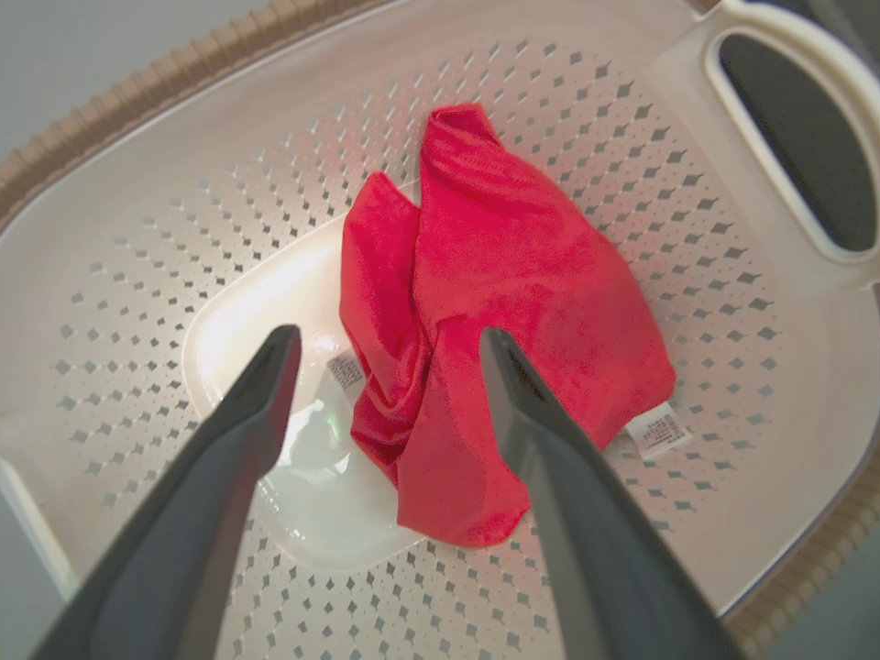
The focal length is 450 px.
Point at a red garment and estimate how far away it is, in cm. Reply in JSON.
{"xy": [524, 292], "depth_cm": 22.1}
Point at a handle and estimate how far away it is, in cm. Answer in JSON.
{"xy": [809, 138], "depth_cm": 15.8}
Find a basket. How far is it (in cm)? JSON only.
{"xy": [66, 302], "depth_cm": 14.6}
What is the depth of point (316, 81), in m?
0.155
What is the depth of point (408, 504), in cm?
22.9
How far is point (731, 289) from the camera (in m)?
0.212
